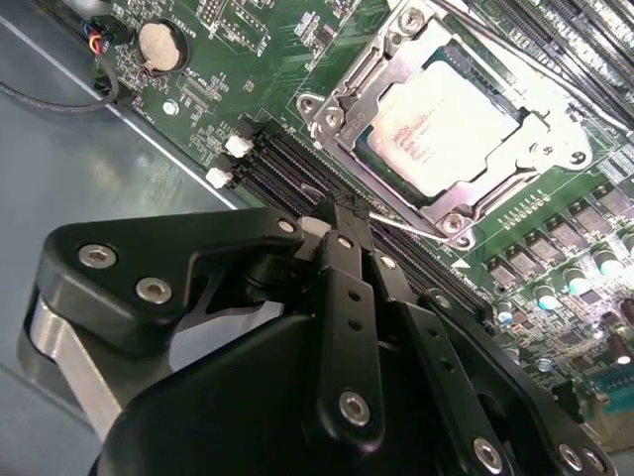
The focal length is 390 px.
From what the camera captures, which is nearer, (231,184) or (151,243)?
(151,243)

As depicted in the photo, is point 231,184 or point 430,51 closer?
point 430,51

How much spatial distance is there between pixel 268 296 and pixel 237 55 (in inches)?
4.43

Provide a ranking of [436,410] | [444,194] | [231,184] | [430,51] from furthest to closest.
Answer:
1. [231,184]
2. [444,194]
3. [430,51]
4. [436,410]

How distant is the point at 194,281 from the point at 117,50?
0.493ft

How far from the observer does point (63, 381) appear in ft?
0.25

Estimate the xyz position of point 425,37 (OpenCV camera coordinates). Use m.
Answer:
(0.039, -0.070, 0.138)

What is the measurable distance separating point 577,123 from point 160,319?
0.504 feet

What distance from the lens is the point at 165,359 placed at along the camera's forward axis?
0.07 meters

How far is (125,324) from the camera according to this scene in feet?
0.21

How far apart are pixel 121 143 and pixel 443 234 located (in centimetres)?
15.6

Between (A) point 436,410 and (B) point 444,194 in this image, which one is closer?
(A) point 436,410

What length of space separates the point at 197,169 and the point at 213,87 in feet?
0.14

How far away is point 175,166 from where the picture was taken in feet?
0.64

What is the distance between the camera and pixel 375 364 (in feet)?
0.24

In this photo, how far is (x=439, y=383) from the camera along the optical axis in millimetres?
76

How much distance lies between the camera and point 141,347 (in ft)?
0.22

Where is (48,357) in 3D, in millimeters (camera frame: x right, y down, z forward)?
(-51, 23, 75)

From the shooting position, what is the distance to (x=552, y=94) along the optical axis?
0.14 meters

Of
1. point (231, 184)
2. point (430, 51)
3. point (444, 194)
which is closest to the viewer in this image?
point (430, 51)

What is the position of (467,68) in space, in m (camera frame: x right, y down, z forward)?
(0.055, -0.060, 0.140)

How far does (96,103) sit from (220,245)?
13.1 cm

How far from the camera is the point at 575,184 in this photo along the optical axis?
155mm
